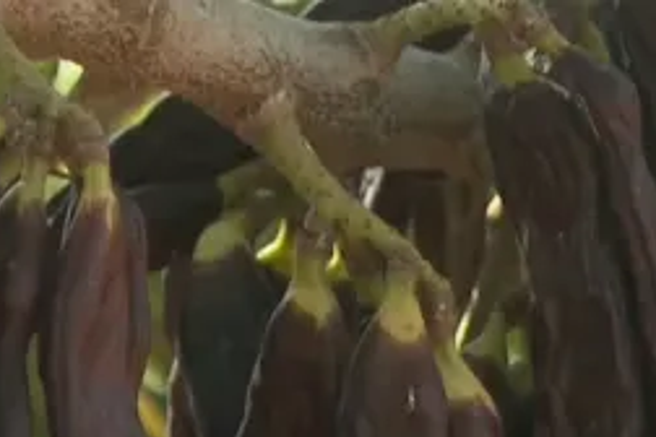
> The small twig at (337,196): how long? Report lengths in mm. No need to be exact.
46 mm.
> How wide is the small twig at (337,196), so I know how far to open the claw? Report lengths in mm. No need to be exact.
7 mm.
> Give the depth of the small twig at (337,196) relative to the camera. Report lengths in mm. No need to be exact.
525 mm.
